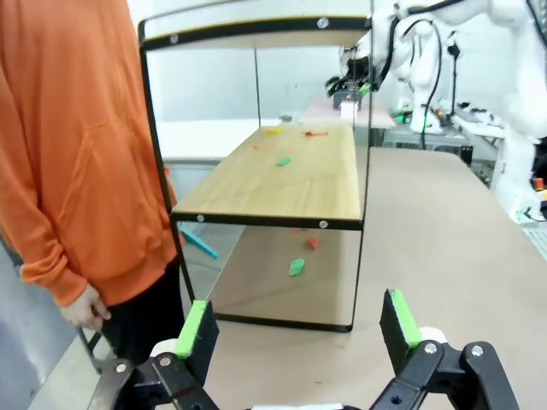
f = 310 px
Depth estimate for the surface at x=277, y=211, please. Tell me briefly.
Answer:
In this image, the depth of the surface at x=277, y=211 is roughly 30.5 centimeters.
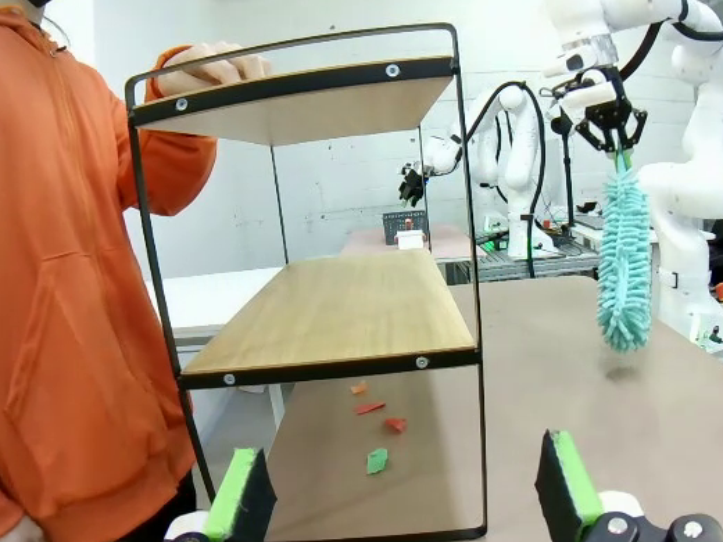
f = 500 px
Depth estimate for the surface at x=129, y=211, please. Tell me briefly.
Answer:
In this image, the depth of the surface at x=129, y=211 is roughly 194.7 centimeters.
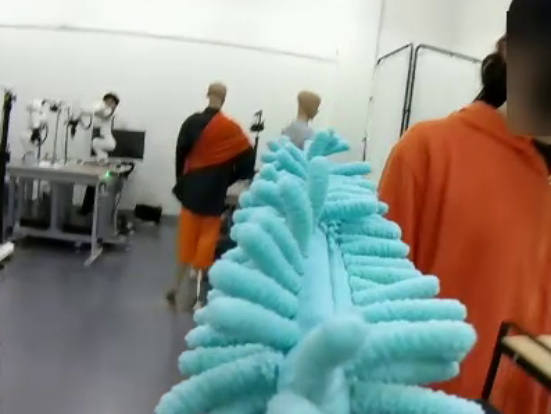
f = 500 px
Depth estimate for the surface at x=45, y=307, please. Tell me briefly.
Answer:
In this image, the depth of the surface at x=45, y=307 is roughly 318.7 centimeters.
